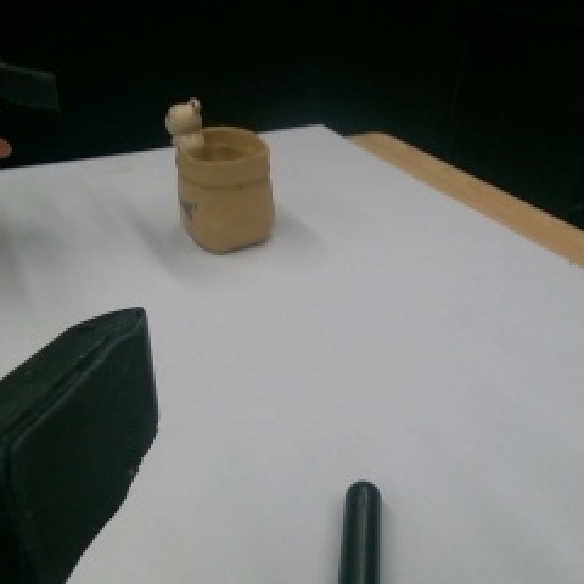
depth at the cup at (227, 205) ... 39.8 centimetres
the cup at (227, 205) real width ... 7.2 centimetres
